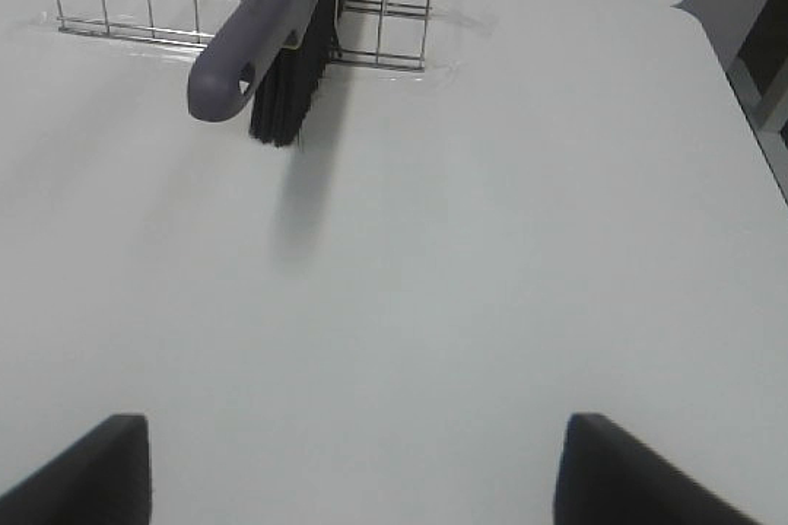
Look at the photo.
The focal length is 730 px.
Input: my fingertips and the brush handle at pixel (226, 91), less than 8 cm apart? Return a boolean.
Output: false
